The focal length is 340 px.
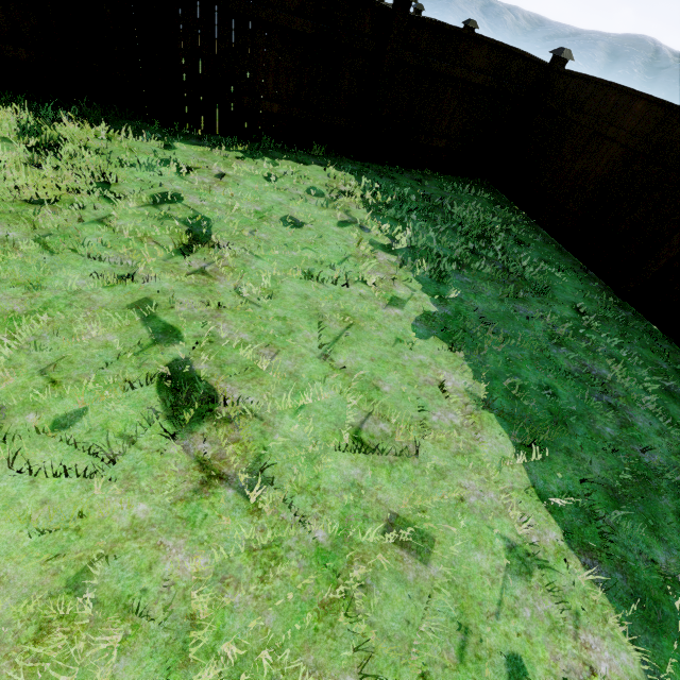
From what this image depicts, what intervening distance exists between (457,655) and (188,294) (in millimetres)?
2918

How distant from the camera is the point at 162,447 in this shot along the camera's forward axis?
1.98m

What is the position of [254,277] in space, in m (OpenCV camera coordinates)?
(-0.81, -0.59, 3.22)

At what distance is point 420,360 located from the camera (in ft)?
9.84

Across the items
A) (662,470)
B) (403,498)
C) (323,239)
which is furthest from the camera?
(323,239)

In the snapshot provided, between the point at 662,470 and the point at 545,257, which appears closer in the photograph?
the point at 662,470

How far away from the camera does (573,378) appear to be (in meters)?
3.35

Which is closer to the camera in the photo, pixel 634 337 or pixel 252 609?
pixel 252 609

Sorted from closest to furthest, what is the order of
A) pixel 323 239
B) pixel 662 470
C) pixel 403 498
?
pixel 403 498
pixel 662 470
pixel 323 239

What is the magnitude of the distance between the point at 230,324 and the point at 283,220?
1872mm

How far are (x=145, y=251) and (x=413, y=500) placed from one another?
304 cm

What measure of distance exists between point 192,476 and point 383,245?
333 cm

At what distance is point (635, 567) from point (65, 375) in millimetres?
3822

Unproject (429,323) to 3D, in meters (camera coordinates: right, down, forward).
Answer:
(0.90, -0.16, 3.40)

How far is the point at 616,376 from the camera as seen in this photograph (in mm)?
3557

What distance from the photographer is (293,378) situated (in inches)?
99.8

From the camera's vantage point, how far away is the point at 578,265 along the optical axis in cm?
535

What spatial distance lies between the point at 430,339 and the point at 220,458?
2.11m

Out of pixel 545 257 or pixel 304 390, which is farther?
pixel 545 257

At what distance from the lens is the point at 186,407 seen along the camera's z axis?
218 centimetres

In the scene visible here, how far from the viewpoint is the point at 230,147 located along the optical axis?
5.17 metres

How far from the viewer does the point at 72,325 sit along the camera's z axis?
89.9 inches

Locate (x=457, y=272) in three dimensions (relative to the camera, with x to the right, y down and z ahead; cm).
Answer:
(146, -84, 424)
